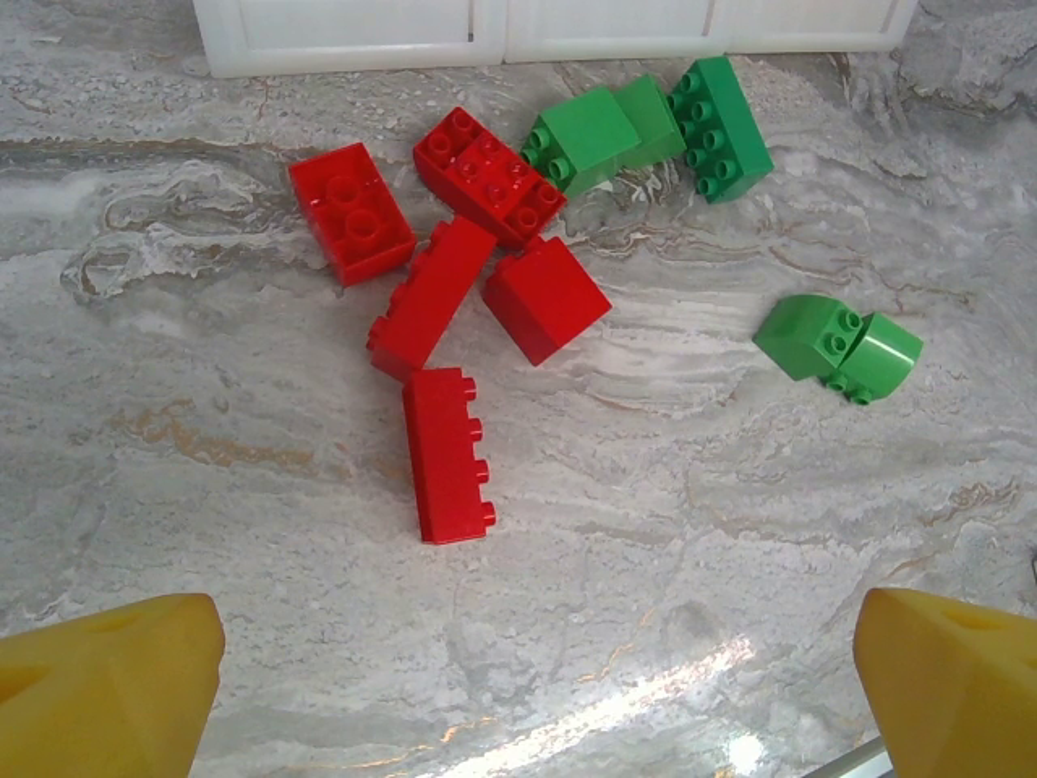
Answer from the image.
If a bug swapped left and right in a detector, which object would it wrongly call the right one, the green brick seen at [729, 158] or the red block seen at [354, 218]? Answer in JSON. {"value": "the red block"}
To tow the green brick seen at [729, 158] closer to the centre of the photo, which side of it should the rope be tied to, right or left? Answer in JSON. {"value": "left"}
